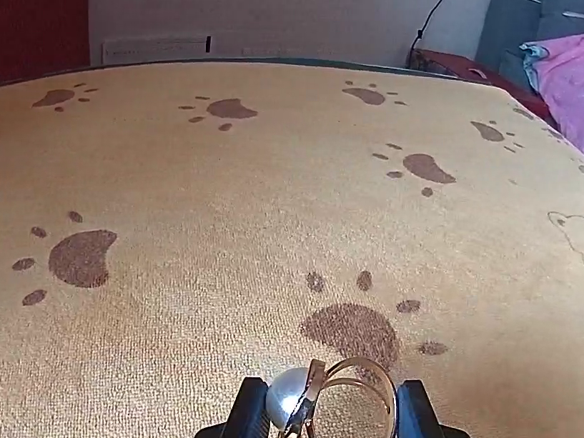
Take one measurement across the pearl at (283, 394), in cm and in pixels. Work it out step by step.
Real span ~ 1.6 cm
Opposite edges: (272, 422), (295, 368)
Apparent span = sqrt((295 - 272)**2 + (422 - 368)**2) = 59 px
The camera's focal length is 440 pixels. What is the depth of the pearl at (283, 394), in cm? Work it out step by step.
Depth = focal length * real span / apparent span = 440 * 1.6 / 59 = 11.9 cm
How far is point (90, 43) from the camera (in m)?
1.246
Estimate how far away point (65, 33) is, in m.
0.928
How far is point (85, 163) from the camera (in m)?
0.257
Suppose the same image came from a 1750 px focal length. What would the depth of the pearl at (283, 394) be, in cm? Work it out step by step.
Depth = focal length * real span / apparent span = 1750 * 1.6 / 59 = 47.5 cm
